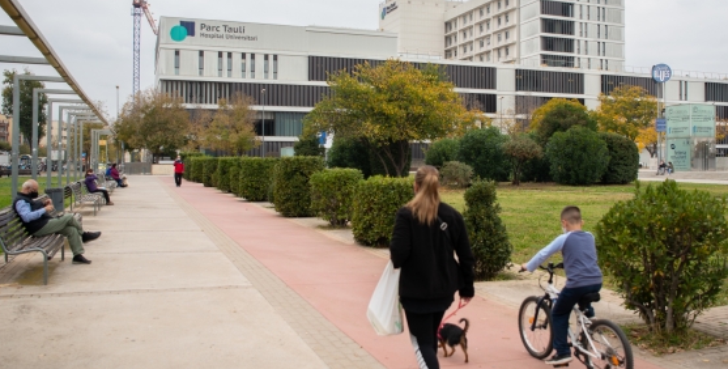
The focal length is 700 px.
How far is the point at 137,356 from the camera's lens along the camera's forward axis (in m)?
5.73

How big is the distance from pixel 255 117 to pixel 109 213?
2361 inches

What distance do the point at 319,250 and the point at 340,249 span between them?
395 mm

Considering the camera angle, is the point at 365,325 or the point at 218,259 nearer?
the point at 365,325

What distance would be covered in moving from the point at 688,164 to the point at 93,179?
43501 mm

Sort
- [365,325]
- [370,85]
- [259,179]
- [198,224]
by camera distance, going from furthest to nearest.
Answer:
[370,85] > [259,179] > [198,224] > [365,325]

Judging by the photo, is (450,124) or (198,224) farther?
(450,124)

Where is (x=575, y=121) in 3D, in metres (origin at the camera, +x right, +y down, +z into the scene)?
(12.58, -3.76, 40.54)

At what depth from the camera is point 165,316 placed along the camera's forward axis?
7.16m

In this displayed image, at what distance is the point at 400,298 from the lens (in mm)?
4546

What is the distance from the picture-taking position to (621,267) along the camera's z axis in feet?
20.0

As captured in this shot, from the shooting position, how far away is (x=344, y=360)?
569 centimetres

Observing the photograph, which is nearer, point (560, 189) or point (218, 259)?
point (218, 259)

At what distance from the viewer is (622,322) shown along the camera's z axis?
22.6 ft

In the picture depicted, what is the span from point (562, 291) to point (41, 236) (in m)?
7.71

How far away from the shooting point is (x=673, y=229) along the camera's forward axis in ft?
19.1

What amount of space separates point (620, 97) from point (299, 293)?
236ft

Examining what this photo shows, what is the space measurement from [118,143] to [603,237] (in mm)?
74484

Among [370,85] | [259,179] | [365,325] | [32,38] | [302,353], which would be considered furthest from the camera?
[370,85]

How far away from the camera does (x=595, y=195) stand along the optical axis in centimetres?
2733

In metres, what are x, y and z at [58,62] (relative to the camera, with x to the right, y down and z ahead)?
(-5.25, -2.11, 12.27)

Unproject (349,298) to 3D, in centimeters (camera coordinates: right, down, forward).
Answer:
(-16, 133, 818)

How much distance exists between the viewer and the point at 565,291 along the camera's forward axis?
17.1 feet
